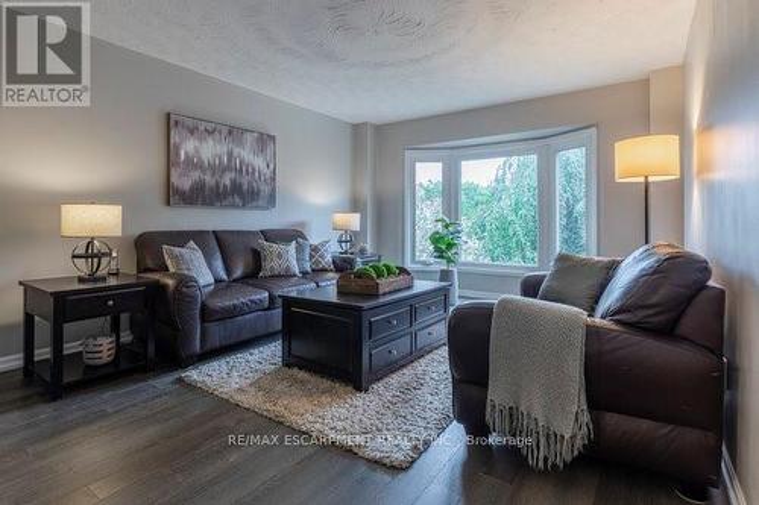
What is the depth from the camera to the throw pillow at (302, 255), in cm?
434.8
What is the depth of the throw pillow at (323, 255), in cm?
446.1
